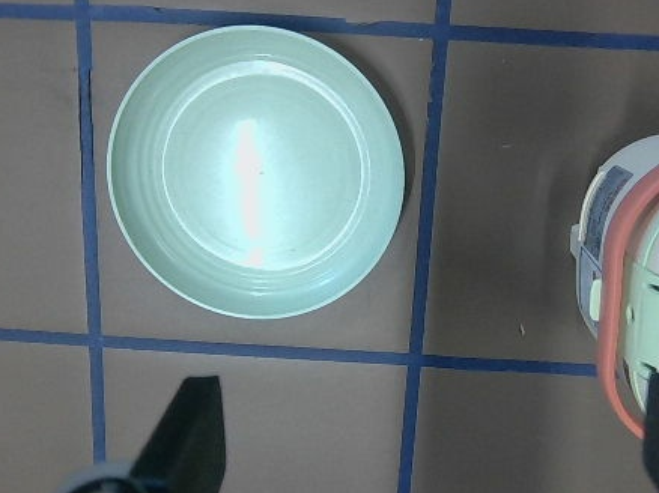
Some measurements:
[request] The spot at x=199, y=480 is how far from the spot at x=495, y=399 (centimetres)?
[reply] 42.1
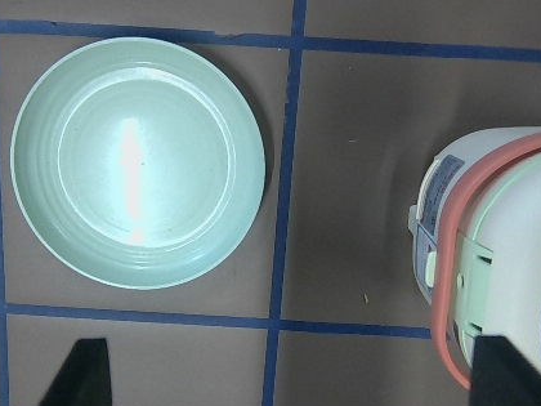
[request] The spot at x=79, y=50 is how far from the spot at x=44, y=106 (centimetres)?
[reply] 5.3
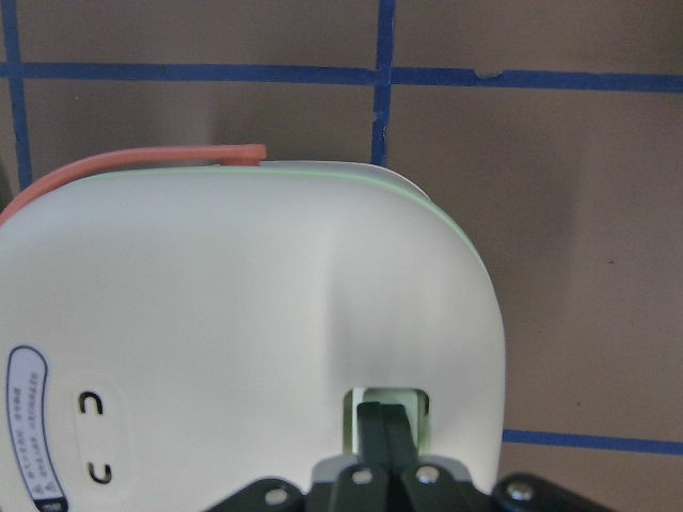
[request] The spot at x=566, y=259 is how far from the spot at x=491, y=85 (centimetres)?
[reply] 12.1
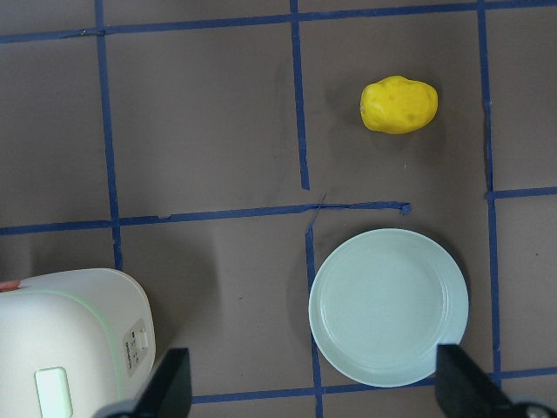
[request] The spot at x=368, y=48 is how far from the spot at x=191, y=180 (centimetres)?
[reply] 28.5
